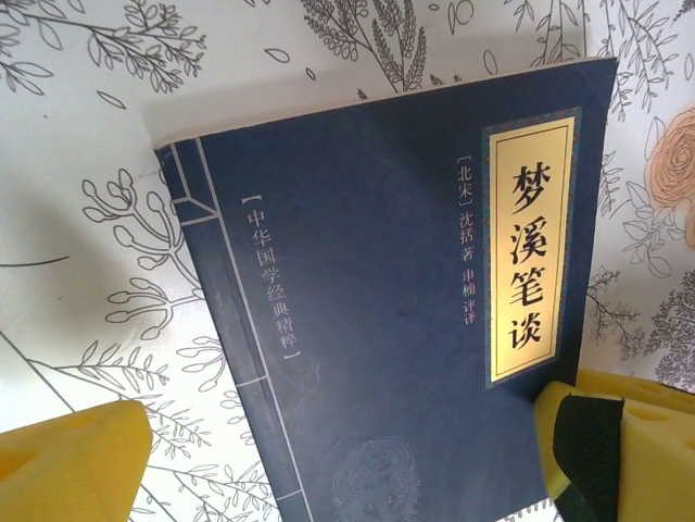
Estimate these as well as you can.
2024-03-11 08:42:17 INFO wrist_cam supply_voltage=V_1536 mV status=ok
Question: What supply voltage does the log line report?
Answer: The log line reports a supply voltage of V_1536 mV.

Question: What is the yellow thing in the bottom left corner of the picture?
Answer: It looks like one of the gripper's own fingers.

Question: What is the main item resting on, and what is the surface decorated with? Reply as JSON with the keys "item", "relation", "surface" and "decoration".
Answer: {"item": "book", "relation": "on", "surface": "white surface", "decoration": "printed leaves and flowers"}

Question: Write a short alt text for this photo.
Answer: A dark blue Chinese book with a gold title panel lies on a white surface printed with plants, with yellow gripper fingers at the lower edges.

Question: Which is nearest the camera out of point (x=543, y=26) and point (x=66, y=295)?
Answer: point (x=66, y=295)

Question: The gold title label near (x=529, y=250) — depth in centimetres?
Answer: 13.9

